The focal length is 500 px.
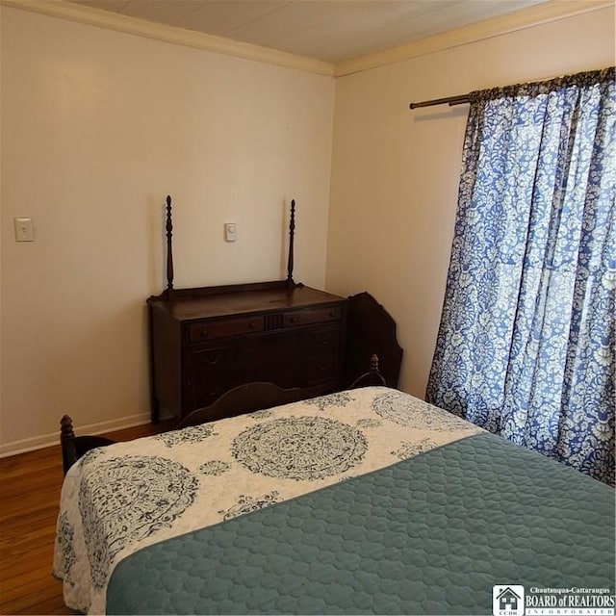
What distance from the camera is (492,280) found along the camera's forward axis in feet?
8.16

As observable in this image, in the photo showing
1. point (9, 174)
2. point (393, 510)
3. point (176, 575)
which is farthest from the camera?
point (9, 174)

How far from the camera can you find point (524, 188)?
233 centimetres

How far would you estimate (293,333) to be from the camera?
3012 millimetres

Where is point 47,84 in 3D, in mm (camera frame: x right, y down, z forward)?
(-1293, -1111, 2473)

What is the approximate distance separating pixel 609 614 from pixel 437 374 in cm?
175

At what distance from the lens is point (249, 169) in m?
3.17

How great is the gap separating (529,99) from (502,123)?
0.51 ft

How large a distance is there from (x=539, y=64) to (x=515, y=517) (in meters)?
2.00

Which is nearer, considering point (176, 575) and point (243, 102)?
point (176, 575)

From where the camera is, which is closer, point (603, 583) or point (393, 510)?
point (603, 583)

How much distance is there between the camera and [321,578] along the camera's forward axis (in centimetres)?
110

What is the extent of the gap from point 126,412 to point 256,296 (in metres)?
1.07

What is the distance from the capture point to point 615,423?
2084mm

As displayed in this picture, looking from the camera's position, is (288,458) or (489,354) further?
(489,354)

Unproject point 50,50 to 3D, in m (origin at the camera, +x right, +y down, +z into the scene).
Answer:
(-1.27, -1.27, 2.45)

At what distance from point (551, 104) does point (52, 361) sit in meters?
2.80

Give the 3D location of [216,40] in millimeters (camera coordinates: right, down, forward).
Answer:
(-527, -1532, 2855)

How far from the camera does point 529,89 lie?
225 centimetres

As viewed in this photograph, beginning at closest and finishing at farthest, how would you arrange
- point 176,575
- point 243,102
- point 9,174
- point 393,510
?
point 176,575 < point 393,510 < point 9,174 < point 243,102

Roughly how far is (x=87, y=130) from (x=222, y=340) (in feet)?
4.31

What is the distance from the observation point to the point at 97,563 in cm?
124

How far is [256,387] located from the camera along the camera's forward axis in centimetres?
201
